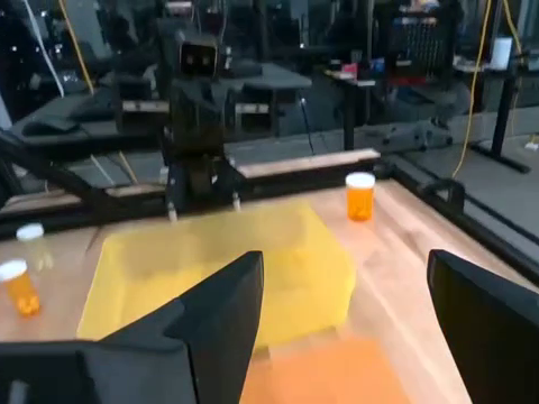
Aiming the tool tip at the round white cap at pixel <12, 268> without moving forward requires 337 mm to the left and 148 mm down.
Along the gripper's pointing direction, the round white cap at pixel <12, 268> lies ahead of the fingertips by 239 mm.
